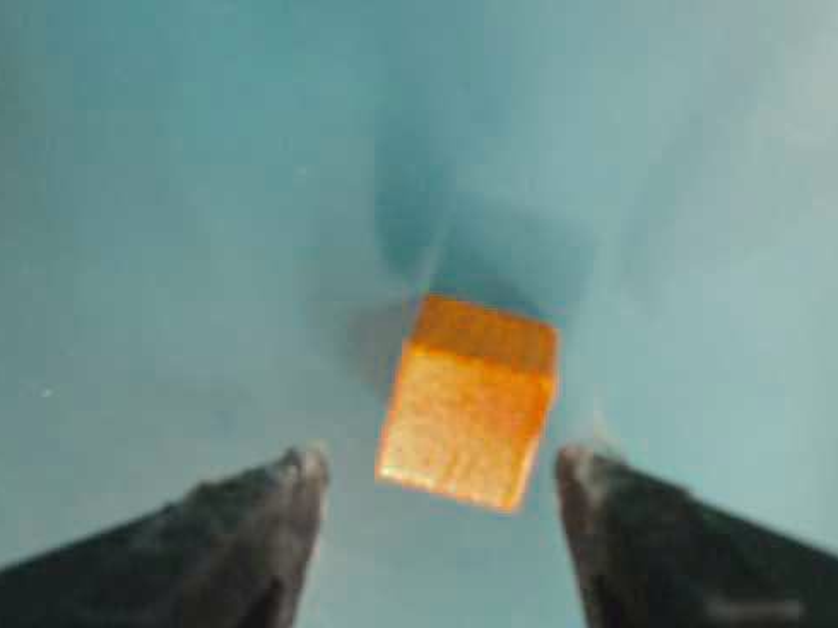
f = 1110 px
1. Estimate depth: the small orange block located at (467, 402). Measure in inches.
7 in
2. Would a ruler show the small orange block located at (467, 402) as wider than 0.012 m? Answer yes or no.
yes
